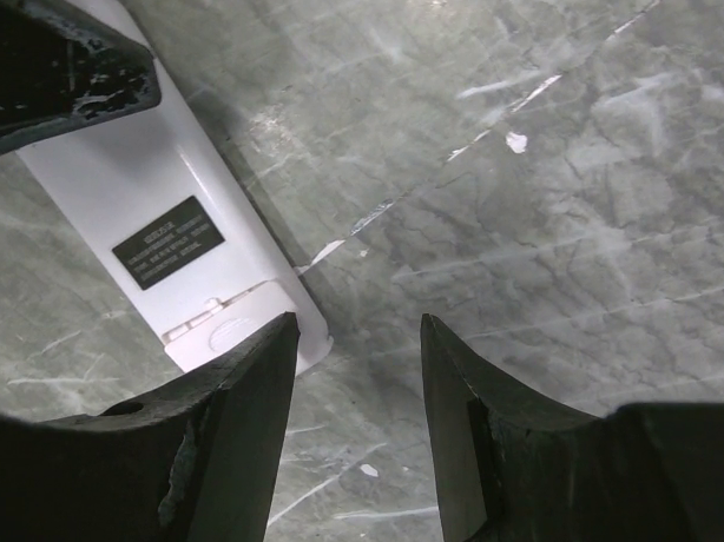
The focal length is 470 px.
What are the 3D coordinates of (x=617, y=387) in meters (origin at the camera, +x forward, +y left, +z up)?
(0.167, -0.094, -0.043)

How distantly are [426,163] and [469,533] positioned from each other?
0.349ft

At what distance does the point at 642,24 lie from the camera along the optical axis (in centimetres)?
12.7

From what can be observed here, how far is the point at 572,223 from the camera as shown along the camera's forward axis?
0.149m

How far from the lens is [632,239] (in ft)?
0.486

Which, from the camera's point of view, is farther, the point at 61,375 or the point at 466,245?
the point at 61,375

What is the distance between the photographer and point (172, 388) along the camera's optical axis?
89mm

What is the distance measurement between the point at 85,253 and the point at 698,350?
0.226 metres

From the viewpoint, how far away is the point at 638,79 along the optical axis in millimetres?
132

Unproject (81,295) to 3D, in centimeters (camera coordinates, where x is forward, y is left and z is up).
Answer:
(18.3, 11.0, -0.9)

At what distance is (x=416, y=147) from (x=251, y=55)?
5.9 cm

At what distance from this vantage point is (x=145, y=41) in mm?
142

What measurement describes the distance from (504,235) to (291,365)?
0.081 metres

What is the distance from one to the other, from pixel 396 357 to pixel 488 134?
8.5 cm

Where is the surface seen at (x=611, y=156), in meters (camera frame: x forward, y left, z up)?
(0.140, -0.077, 0.035)

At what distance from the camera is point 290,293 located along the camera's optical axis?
0.156 m

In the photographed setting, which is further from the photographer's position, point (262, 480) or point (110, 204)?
point (110, 204)

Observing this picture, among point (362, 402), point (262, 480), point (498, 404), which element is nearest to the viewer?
point (498, 404)

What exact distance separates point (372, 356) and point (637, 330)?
0.310 feet

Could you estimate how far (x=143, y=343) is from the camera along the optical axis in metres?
0.187

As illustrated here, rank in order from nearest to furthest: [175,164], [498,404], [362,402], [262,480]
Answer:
[498,404] < [262,480] < [175,164] < [362,402]

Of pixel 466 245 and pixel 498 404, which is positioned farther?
pixel 466 245

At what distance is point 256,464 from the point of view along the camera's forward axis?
0.334 ft
